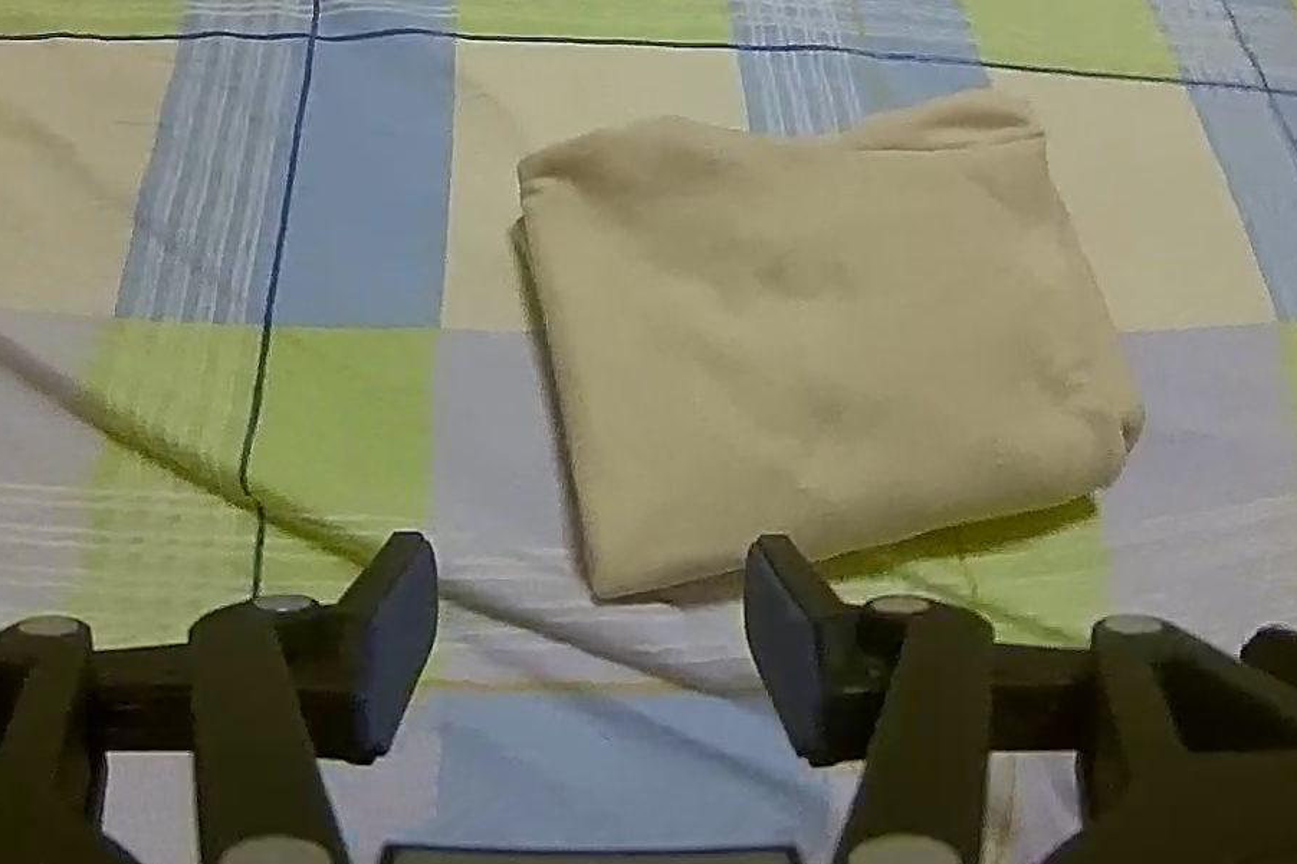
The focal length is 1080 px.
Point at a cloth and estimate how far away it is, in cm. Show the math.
Pixel: (840, 342)
Endpoints: (796, 139), (874, 546)
Size in pixels = sqrt((874 - 796)^2 + (546 - 139)^2) = 414 px
Physical size: about 17.1 cm
Depth = focal length * physical size / size in pixels = 1080 * 17.1 / 414 = 44.6 cm
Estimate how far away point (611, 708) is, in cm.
38.6
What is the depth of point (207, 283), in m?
0.46
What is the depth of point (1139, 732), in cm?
7.2
